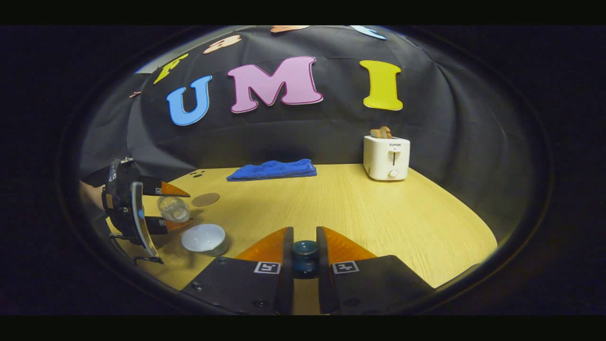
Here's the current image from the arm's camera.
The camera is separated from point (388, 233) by 229 millimeters.
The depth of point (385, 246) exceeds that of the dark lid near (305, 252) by 102 millimeters.
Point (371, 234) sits 236 millimeters from the camera.
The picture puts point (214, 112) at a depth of 558 millimeters.
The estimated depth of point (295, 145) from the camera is 627 millimeters.
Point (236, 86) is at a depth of 499 millimeters.
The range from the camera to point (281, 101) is 530 millimeters.
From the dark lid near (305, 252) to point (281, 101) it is 591 millimeters.
